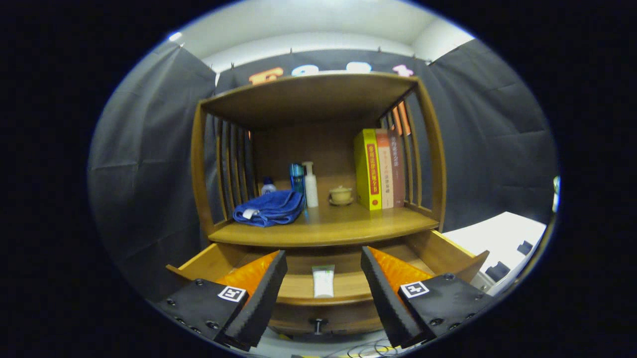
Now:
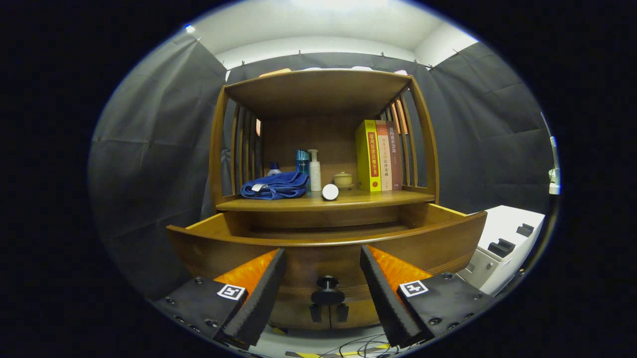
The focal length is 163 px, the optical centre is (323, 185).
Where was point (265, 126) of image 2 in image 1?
[256, 137]
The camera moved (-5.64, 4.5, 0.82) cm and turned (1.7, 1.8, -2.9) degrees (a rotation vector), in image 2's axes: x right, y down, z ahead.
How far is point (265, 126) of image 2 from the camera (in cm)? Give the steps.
Same point in image 1: (256, 137)
Lens distortion: too large to triangulate
Depth ~ 65.3 cm
